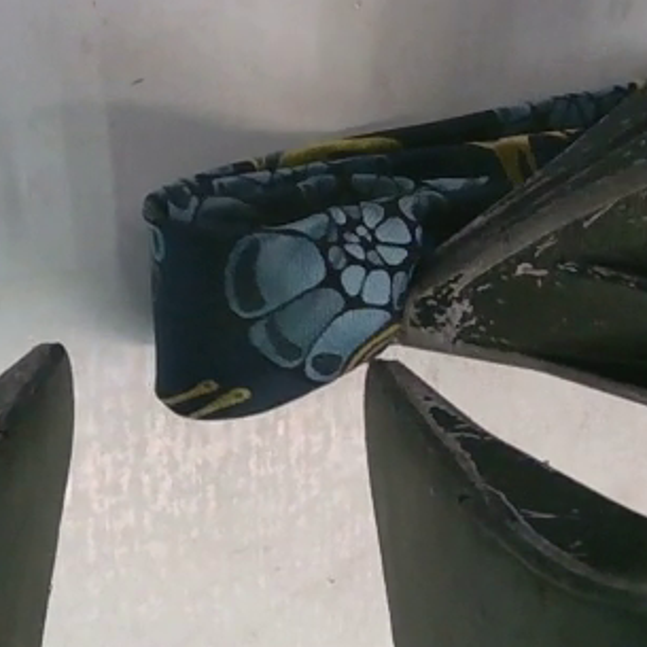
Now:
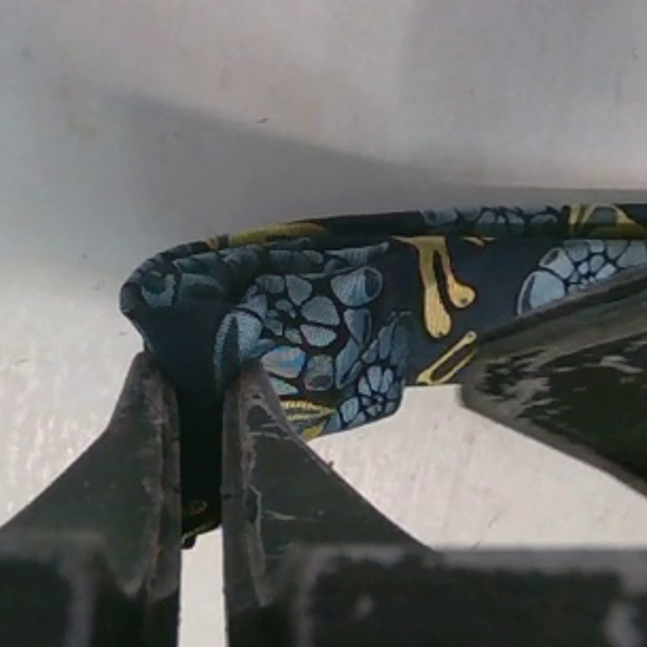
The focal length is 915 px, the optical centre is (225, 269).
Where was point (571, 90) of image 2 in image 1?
out of view
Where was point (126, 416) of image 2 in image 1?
on the gripper
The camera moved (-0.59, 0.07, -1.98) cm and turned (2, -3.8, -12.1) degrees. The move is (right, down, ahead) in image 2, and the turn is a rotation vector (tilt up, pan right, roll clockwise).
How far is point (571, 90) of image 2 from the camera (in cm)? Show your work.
Match in image 1: out of view, so can't triangulate
Estimated depth ≈ 21.4 cm
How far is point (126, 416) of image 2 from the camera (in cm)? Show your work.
Match in image 1: it moves with the camera, so can't triangulate
Estimated depth ≈ 11.0 cm
